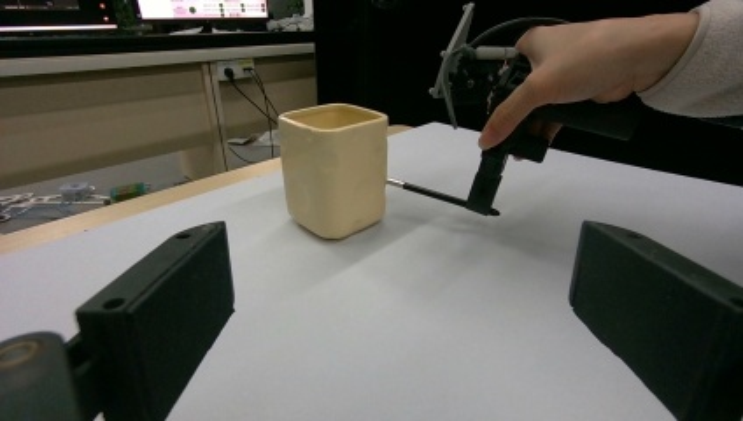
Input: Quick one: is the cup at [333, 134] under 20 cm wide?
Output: Yes
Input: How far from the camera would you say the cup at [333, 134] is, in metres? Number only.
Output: 0.314
